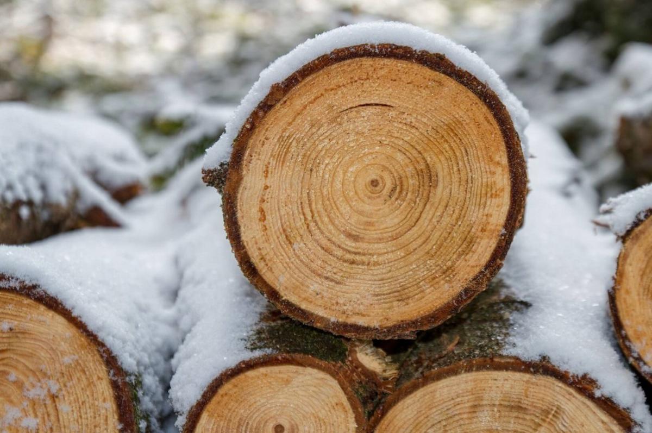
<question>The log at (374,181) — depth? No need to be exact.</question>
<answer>63 cm</answer>
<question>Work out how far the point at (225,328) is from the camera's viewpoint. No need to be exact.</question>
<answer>69 cm</answer>
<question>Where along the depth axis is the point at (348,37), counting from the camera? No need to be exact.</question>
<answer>61 cm</answer>
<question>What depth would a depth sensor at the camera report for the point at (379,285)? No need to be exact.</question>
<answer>64 cm</answer>
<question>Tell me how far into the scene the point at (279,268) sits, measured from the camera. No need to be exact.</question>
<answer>64 cm</answer>
